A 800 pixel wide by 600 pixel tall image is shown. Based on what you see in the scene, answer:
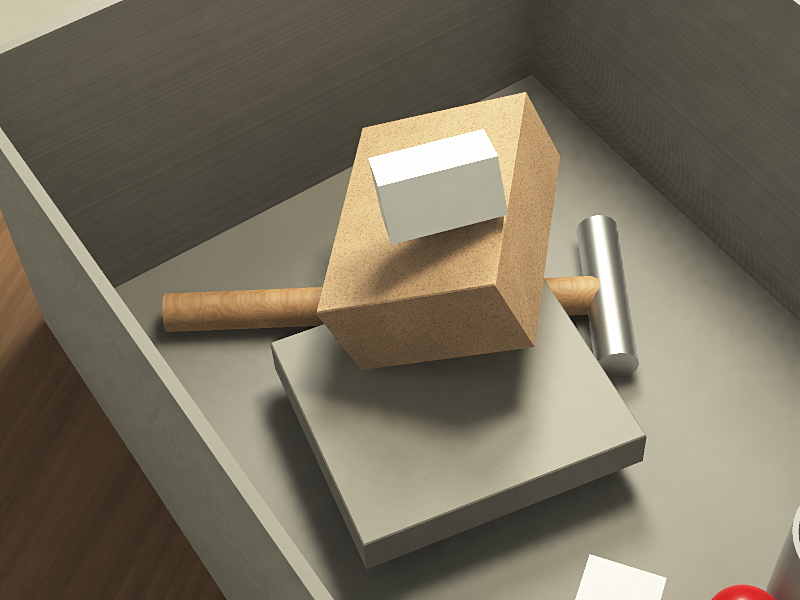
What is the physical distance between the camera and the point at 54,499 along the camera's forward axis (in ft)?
2.701

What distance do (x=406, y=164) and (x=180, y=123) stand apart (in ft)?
0.592

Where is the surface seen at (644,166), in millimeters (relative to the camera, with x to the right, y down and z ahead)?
(168, -91, 952)

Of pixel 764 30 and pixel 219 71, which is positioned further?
pixel 219 71

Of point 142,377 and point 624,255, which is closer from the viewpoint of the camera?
point 142,377

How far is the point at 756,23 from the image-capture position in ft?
2.553

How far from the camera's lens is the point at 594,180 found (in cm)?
96.0

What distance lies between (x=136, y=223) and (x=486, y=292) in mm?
266

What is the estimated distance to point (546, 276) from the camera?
2.985 feet

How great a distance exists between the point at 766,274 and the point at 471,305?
0.242 meters

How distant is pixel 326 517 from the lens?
31.76 inches

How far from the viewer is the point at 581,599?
72.5 centimetres

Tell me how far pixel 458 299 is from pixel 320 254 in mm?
204

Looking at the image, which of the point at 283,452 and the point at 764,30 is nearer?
the point at 764,30

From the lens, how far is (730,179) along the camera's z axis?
87.2 cm

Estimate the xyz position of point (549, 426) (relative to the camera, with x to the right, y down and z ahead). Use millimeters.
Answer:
(84, 71, 784)

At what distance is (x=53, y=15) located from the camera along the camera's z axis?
2.112m
